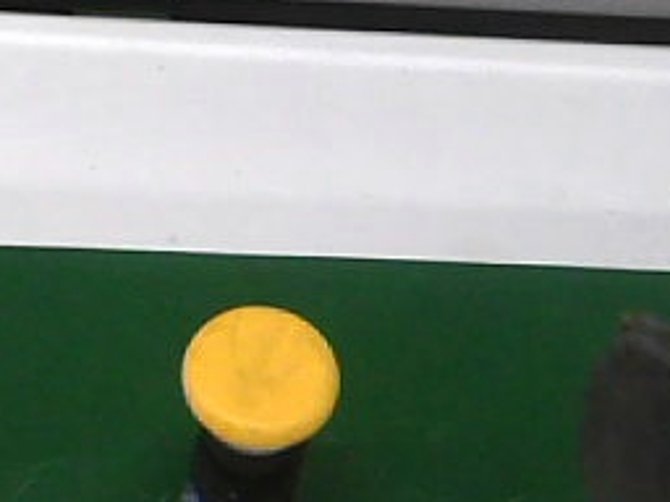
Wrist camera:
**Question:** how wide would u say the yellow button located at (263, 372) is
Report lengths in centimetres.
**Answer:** 3.8 centimetres

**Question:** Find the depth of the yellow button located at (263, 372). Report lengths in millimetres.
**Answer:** 312 millimetres

